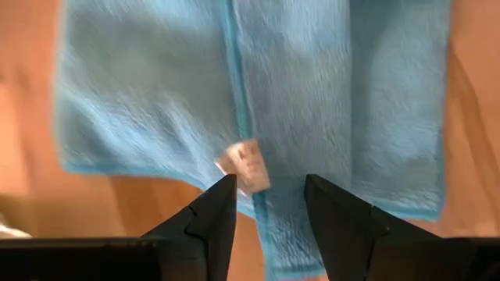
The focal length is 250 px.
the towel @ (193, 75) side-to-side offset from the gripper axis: 4.0 centimeters to the left
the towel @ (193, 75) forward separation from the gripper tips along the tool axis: 3.5 centimeters
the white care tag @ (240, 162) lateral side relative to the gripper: left
